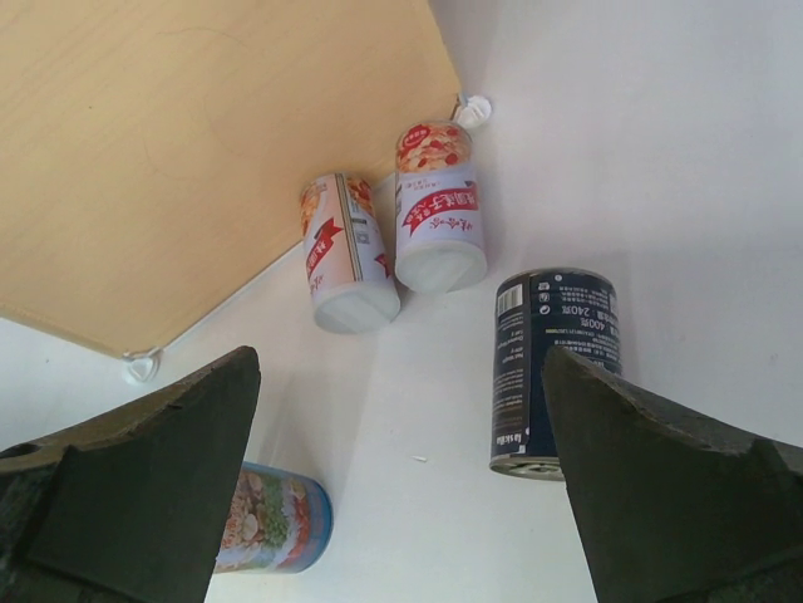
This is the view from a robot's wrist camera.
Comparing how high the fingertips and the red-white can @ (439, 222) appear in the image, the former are lower.
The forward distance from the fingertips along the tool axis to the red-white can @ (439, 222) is 17.2 cm.
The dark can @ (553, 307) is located 14.6 cm from the end effector's fingertips.
